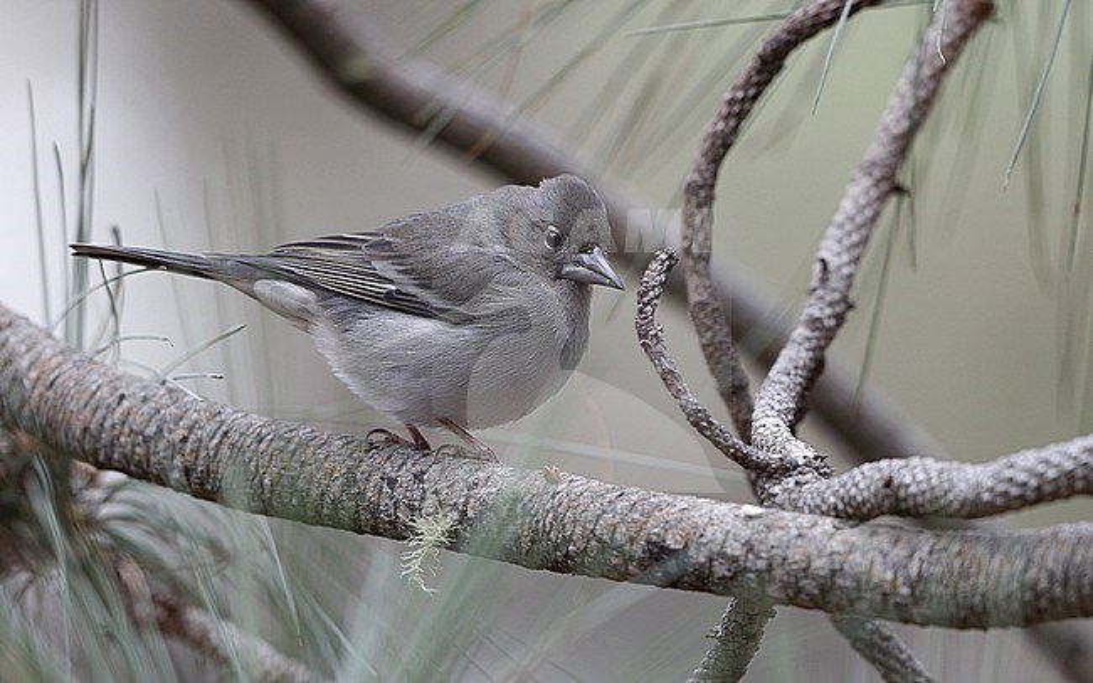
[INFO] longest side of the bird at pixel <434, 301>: 0.155 m
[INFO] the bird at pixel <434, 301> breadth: 0.068 m
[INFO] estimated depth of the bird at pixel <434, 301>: 0.596 m
